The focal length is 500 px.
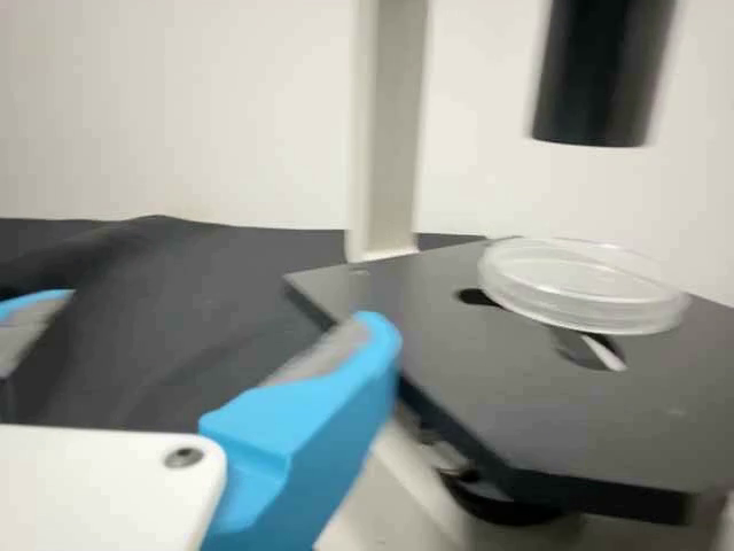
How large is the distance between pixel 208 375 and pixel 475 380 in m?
0.380

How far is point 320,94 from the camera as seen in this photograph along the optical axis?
0.890m

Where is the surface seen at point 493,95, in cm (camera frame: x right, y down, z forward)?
(21.8, -29.9, 83.3)

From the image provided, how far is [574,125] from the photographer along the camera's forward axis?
0.601 ft

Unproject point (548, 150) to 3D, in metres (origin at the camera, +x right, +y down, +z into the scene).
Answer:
(0.322, -0.217, 0.868)

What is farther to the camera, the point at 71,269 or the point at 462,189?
the point at 462,189

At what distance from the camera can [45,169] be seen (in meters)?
0.984

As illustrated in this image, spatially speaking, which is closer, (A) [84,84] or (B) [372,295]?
(B) [372,295]

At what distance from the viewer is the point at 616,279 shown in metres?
0.232

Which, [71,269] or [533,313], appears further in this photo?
[71,269]

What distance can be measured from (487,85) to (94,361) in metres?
0.698

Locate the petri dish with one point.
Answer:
(579, 284)

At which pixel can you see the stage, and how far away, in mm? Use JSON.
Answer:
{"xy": [551, 402], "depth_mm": 158}

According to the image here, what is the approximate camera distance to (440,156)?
879 mm

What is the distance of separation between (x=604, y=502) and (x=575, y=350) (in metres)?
0.067

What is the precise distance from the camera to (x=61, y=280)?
0.613 m

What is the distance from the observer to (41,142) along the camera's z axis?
96.3cm

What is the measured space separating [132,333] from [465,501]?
0.454 m

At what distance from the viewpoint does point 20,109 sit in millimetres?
940
